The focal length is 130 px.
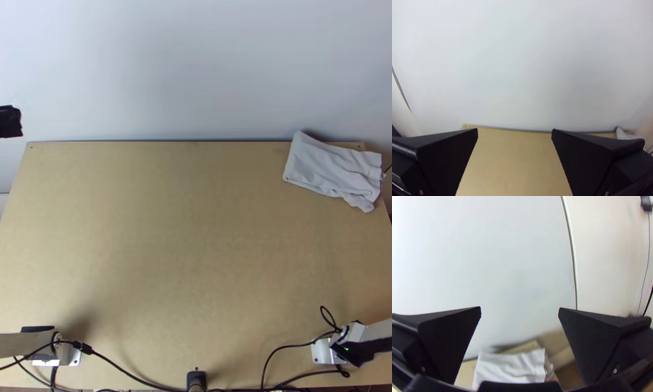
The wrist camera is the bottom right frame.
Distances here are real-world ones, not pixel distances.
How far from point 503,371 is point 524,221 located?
563 mm

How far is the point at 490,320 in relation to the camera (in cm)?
47.7

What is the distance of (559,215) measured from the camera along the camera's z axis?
358mm

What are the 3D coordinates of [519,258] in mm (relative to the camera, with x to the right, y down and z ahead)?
(-9, -114, 393)

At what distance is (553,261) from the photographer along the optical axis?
0.437m

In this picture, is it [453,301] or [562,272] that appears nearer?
[453,301]

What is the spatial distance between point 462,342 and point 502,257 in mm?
335

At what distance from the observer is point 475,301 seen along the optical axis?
41.9 cm

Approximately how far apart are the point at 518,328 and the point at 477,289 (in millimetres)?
258

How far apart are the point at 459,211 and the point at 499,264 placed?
0.706 ft

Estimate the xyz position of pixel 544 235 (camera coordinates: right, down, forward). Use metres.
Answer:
(0.076, -0.195, 0.379)

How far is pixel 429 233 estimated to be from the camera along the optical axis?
26.3cm

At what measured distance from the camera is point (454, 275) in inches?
13.85

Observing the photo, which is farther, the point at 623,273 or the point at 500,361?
the point at 623,273

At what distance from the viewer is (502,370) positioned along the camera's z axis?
44.4 cm

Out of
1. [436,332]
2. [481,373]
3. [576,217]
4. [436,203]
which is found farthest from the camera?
[481,373]

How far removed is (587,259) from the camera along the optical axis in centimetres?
48.1

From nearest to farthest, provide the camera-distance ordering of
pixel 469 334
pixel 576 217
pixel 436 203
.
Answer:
pixel 469 334 < pixel 436 203 < pixel 576 217

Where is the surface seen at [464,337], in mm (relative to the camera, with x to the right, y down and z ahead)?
(-40, 32, 76)

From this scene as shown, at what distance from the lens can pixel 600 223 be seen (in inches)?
16.33

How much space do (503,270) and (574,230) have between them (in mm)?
306

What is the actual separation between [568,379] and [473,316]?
1.102 m

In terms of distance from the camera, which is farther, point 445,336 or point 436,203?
point 436,203
